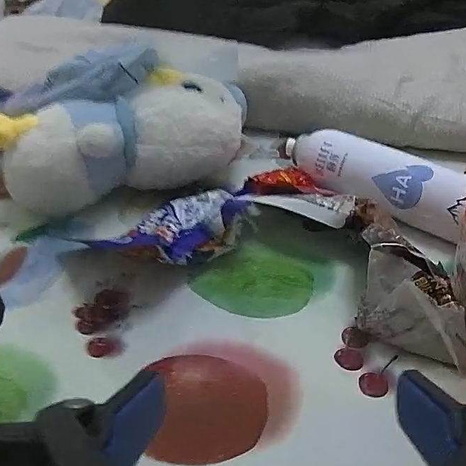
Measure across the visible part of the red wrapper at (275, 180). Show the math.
Physical size ≈ 6.0 cm
Opposite edges: (246, 181), (312, 180)
Size in the image = √((312 − 246)² + (181 − 180)²) = 66 px
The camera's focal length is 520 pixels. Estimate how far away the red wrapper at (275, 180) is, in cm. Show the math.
Depth = focal length × physical size / size in the image = 520 × 6.0 / 66 = 47.3 cm
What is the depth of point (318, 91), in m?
0.558
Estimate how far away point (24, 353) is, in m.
0.308
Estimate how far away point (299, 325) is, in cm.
34.7
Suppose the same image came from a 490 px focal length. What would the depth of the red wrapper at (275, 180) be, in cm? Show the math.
Depth = focal length × physical size / size in the image = 490 × 6.0 / 66 = 44.5 cm
